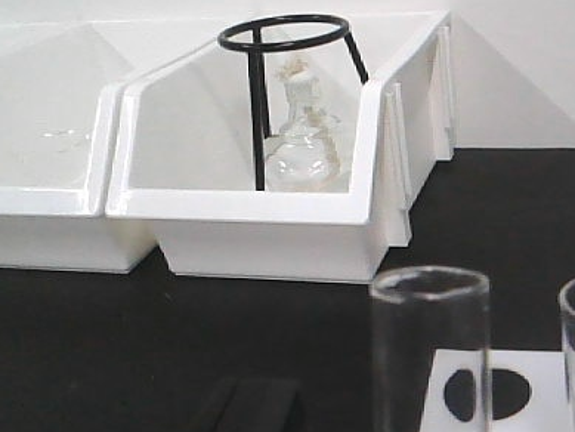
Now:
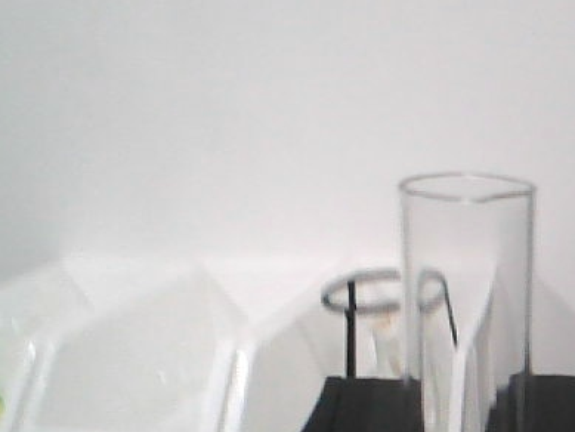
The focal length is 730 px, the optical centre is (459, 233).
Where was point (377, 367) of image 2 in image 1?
[290, 118]
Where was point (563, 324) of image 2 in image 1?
[496, 74]
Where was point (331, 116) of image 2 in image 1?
out of view
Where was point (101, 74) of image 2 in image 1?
out of view
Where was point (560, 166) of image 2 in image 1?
out of view
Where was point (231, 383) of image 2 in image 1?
[115, 126]
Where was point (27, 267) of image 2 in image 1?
out of view
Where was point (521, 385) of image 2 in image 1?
on the gripper
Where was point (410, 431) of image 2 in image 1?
on the gripper
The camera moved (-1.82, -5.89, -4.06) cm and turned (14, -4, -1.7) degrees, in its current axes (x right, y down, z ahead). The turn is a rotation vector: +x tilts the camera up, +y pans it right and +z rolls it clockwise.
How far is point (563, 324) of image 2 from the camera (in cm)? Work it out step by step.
Same point in image 1: (496, 74)
Lens distortion: small
With the camera's turn undone = (496, 74) rotated by (-14, 4, 1.7) degrees = (548, 256)
Shift in y = 256 - 324 = -68 px
Pixels from centre = 256 - 233 = 23 px
Depth = (focal length * move down - pixels from centre * move ahead) / shift = (730 * (-5.89) - 23 * (-4.06)) / (-68) = (-4299.7 - (-93.38)) / (-68) = -4206.32 / (-68) = 61.9 cm
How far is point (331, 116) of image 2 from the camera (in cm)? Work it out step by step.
Same point in image 1: out of view, so can't triangulate
Depth ~ 63.2 cm
